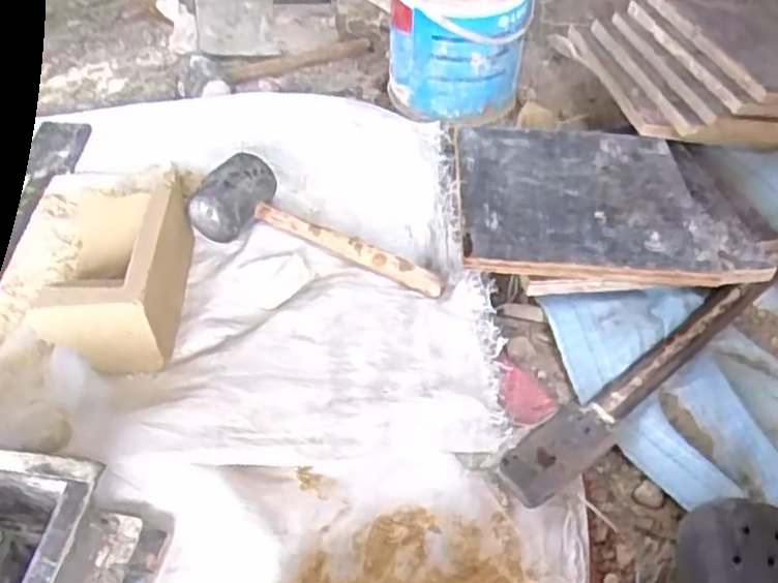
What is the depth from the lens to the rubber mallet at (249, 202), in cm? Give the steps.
Opposite edges: (226, 160), (436, 297)
Actual span across the view: about 27.0 cm
Apparent span = sqrt((436 - 226)^2 + (297 - 160)^2) = 251 px
Focal length: about 750 px
Depth = focal length * actual span / apparent span = 750 * 27.0 / 251 = 80.7 cm
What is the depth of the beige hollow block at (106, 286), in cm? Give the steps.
Opposite edges: (110, 195), (110, 372)
Actual span across the view: about 17.6 cm
Apparent span = 372 - 195 = 177 px
Depth = focal length * actual span / apparent span = 750 * 17.6 / 177 = 74.6 cm
